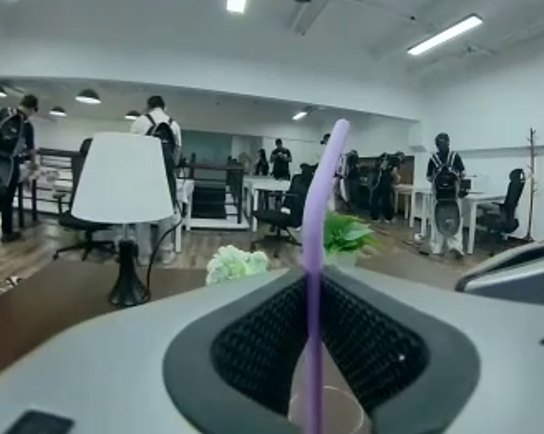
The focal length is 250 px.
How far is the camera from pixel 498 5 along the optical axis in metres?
1.63

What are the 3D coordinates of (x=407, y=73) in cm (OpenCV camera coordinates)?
(259.6, -266.6, 380.9)

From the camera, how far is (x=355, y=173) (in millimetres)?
4564

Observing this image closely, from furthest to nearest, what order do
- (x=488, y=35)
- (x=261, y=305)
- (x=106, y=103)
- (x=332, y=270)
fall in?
1. (x=106, y=103)
2. (x=488, y=35)
3. (x=332, y=270)
4. (x=261, y=305)

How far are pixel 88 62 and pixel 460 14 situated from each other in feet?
17.97

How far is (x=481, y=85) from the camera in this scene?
9.205 ft

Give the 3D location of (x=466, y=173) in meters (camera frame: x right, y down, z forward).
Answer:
(3.298, -0.578, 3.481)

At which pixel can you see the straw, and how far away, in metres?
(315, 287), 0.112 metres

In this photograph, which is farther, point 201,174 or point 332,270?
point 201,174

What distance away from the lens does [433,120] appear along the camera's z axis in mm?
3916

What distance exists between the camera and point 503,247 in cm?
280.0

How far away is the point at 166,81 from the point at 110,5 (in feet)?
5.33

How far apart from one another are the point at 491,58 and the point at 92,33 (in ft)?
20.87

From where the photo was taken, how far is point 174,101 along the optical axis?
14.246ft

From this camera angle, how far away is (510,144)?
8.599 ft

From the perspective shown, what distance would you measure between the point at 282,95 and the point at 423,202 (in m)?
3.11

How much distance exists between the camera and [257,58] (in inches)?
131.03

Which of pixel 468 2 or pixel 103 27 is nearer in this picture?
pixel 468 2
